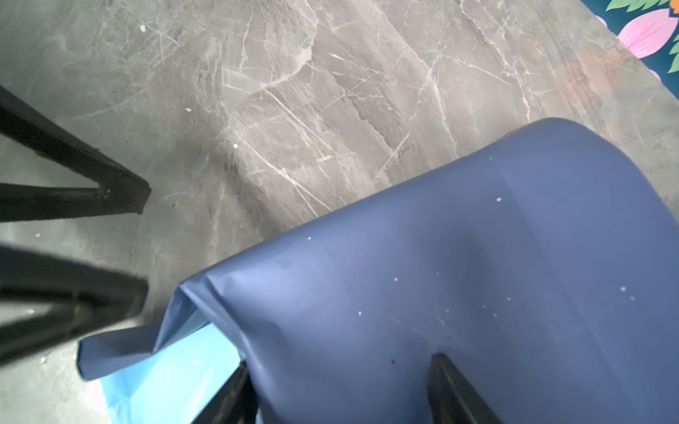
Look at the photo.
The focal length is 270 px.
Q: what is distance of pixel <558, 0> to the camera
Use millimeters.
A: approx. 292 mm
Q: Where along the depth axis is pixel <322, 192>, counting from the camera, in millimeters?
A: approx. 186 mm
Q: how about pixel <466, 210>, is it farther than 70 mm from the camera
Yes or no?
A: yes
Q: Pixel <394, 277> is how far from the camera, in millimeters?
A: approx. 100 mm
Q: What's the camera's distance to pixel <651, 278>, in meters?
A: approx. 0.114 m
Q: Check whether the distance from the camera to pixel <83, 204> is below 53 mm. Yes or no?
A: no
